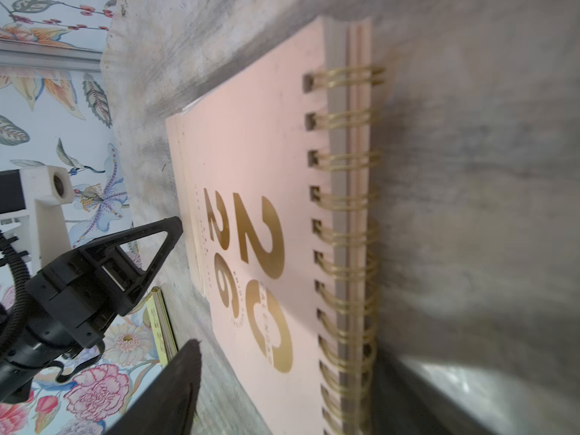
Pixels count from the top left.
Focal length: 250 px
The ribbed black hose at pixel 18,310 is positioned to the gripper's left.
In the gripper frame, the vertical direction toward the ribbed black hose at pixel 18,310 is down.
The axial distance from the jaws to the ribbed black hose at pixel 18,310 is 8 cm.
